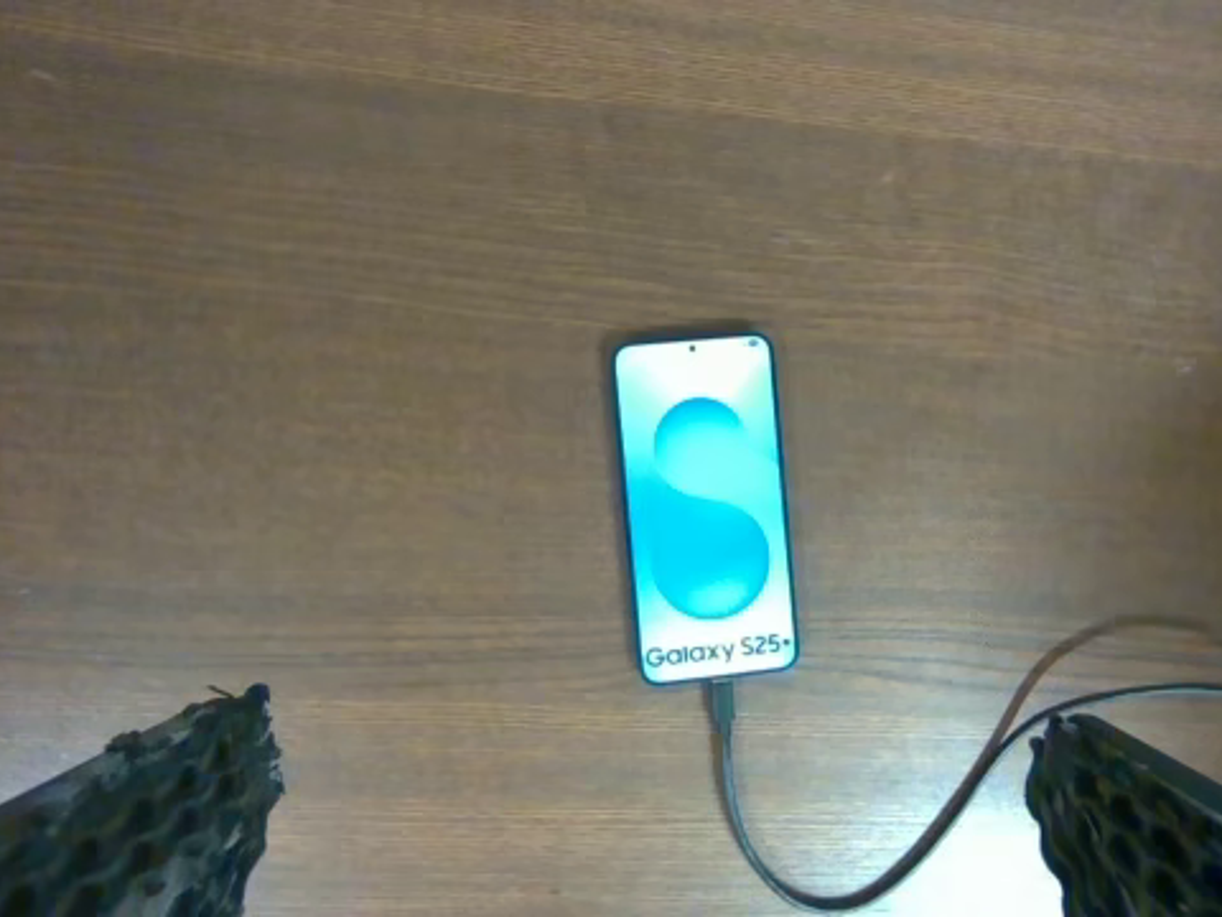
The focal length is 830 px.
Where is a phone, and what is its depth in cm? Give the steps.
Location: (698, 403)
Edge pixels: (691, 340), (721, 677)
Apparent size = √((721 − 691)² + (677 − 340)²) = 338 px
Actual size ≈ 15.8 cm
Depth = focal length × actual size / apparent size = 830 × 15.8 / 338 = 38.8 cm
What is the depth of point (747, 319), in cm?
39.4
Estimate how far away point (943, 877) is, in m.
0.41
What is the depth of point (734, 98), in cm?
39.3
